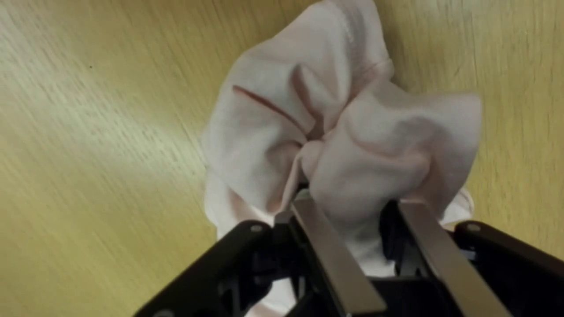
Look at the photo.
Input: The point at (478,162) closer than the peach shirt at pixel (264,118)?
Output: No.
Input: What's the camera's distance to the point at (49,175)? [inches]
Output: 7.9 in.
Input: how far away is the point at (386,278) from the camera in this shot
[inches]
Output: 3.7 in.
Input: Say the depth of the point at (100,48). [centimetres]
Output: 16.8 cm.
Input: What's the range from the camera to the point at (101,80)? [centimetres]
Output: 17.5 cm.
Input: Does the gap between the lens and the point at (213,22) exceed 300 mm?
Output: No.
